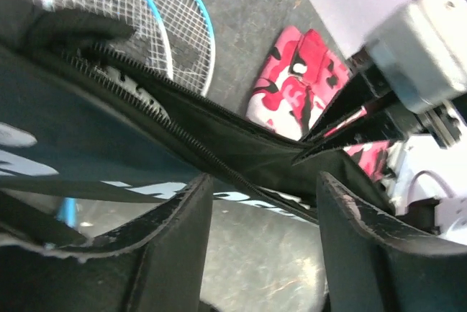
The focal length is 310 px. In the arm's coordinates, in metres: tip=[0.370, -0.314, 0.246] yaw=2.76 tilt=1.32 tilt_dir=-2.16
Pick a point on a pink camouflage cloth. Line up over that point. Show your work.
Pink camouflage cloth: pixel (296, 81)
Where the gripper would land: (124, 221)
Offset right in the image ≈ 0.233 m
Offset up in the image ≈ 0.241 m
Image right, in the arm's axes = (cos(yaw), sin(yaw)) = (cos(2.76), sin(2.76)) = (-0.928, 0.372)
Image up, in the arm's axes = (-sin(yaw), cos(yaw)) = (-0.372, -0.928)
Move = offset right * image right + offset up * image up = 0.233 * (-0.928, 0.372) + 0.241 * (-0.372, -0.928) = (-0.306, -0.137) m
New position = tip + move = (0.370, -0.314) + (-0.306, -0.137) = (0.064, -0.451) m
Distance to move = sqrt((-0.306)^2 + (-0.137)^2) = 0.335 m
Lined up before moving (within 0.02 m)? 0.335 >= 0.02, so no
